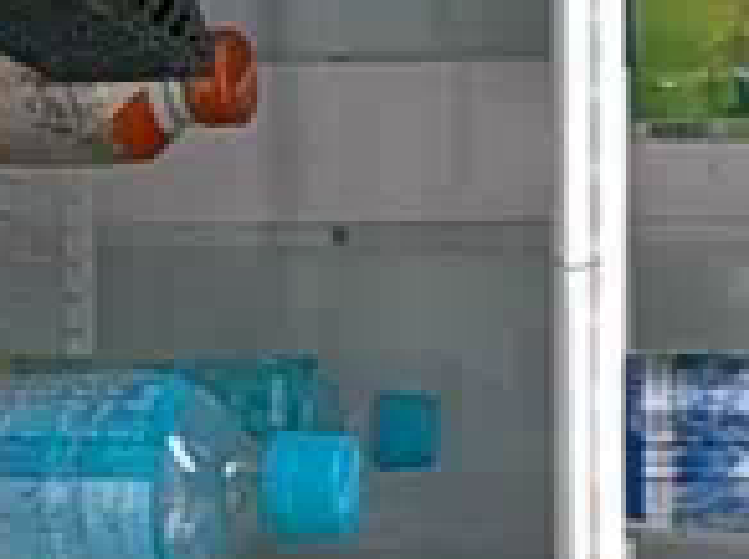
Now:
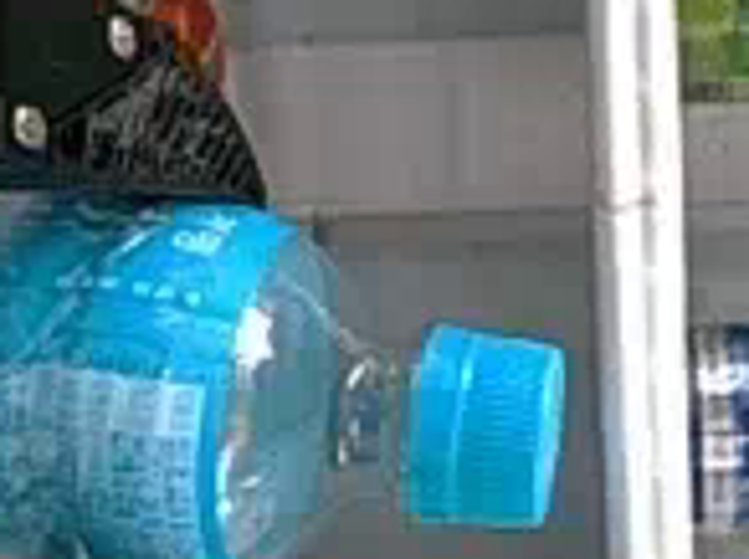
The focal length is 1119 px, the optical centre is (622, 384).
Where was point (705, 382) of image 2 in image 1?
[650, 402]
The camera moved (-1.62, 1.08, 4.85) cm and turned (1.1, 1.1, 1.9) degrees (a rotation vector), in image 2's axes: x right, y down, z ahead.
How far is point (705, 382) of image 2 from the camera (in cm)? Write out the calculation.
Match in image 1: (650, 402)
Lens distortion: small
Corrected for the turn = (650, 402) rotated by (-1.1, -1.1, -1.9) degrees = (629, 423)
Disparity in x = 629 - 705 = -76 px
Pixels from centre = 629 - 622 = 7 px
Depth = (focal length × move right - pixels from centre × move ahead) / disparity = (1119 × (-1.62) - 7 × 4.85) / (-76) = (-1812.78 - 33.95) / (-76) = -1846.73 / (-76) = 24.3 cm
